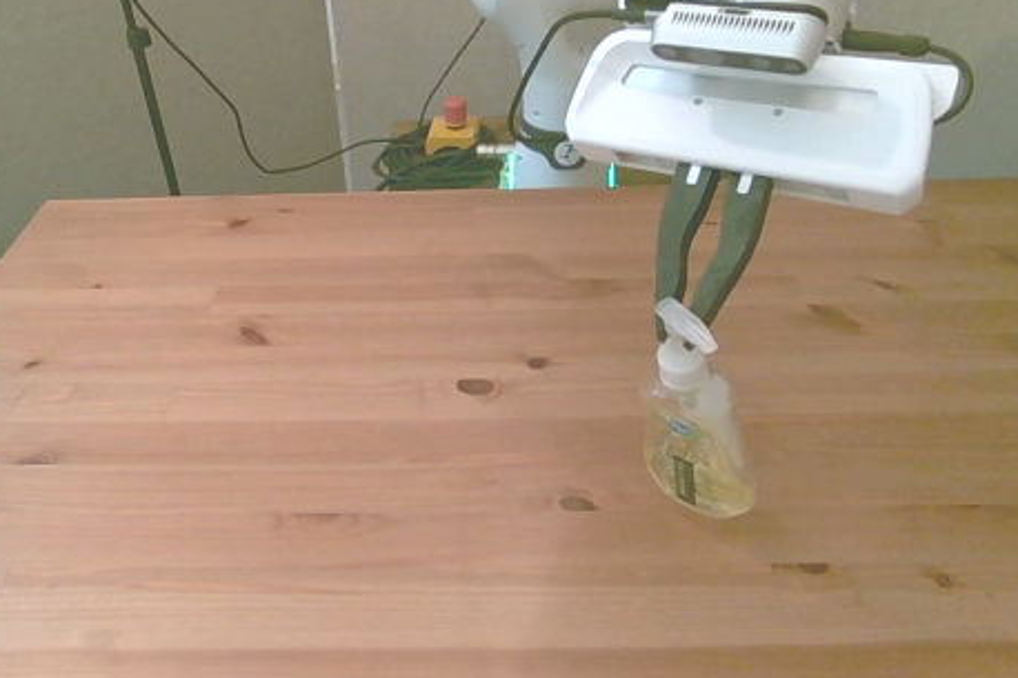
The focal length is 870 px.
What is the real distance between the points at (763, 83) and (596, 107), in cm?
9.5
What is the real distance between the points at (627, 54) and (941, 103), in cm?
17.0
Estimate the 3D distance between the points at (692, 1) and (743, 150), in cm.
9.3
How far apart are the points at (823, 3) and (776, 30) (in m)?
0.026
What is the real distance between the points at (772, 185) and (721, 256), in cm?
5.1
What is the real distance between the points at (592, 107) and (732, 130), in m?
0.086
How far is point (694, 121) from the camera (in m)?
0.496
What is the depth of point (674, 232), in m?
0.490
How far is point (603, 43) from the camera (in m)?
0.533
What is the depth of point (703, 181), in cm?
49.1
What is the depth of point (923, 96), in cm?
44.1
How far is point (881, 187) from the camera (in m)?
0.440
